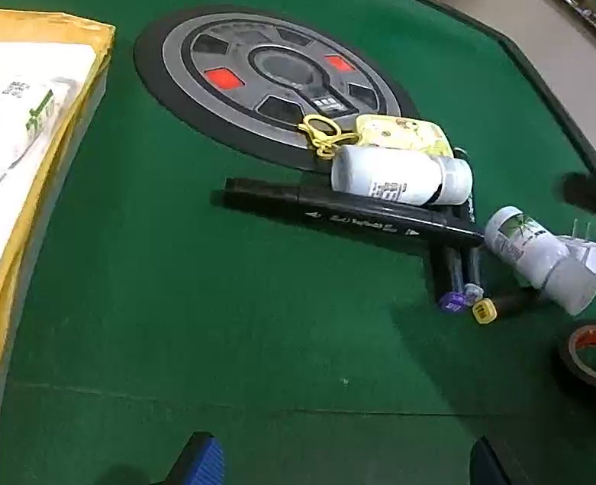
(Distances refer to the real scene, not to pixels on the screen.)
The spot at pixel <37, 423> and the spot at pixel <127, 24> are 30.7 cm apart.
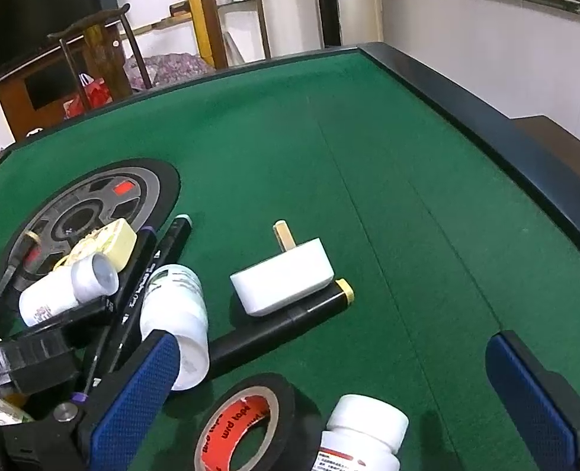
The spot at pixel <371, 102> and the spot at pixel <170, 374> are 39.0 cm apart.
